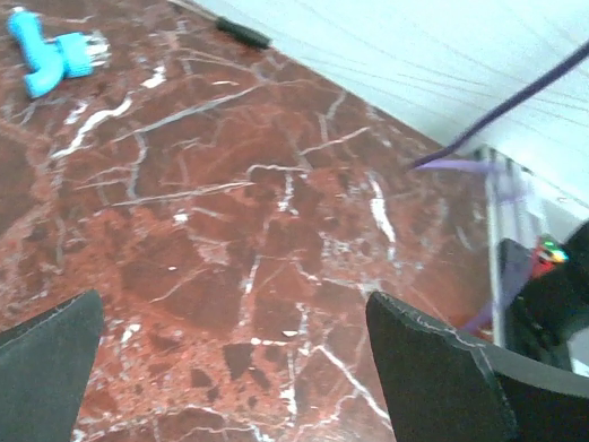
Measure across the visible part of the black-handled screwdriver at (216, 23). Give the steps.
Real span: about 14.6 cm
Edges: (167, 1), (269, 46)
Span in the image = sqrt((269 - 167)^2 + (46 - 1)^2) = 111 px
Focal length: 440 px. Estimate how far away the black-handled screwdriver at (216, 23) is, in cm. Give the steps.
Distance from the camera = focal length * real span / span in the image = 440 * 14.6 / 111 = 57.9 cm
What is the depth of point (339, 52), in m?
0.641
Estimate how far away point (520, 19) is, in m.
0.542
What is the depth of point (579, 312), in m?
0.393
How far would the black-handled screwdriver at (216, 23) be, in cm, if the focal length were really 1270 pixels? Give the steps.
Distance from the camera = focal length * real span / span in the image = 1270 * 14.6 / 111 = 167.0 cm
